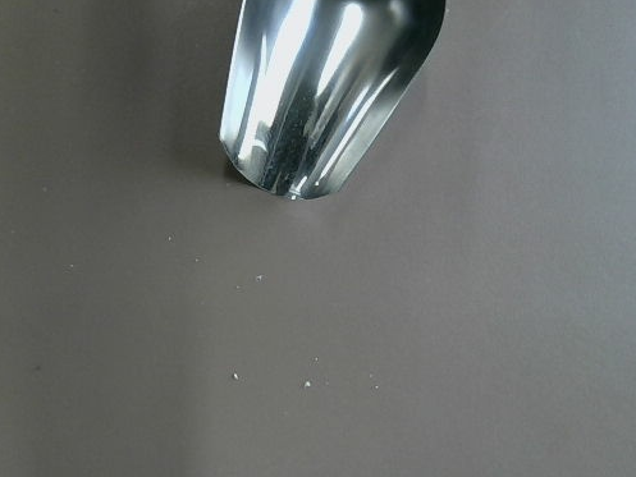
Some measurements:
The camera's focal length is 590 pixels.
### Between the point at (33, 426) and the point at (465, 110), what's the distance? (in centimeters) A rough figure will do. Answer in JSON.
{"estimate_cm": 30}

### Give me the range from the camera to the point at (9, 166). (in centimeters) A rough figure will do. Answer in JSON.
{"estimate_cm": 32}

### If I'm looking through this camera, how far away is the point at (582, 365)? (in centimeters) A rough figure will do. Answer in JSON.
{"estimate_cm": 34}

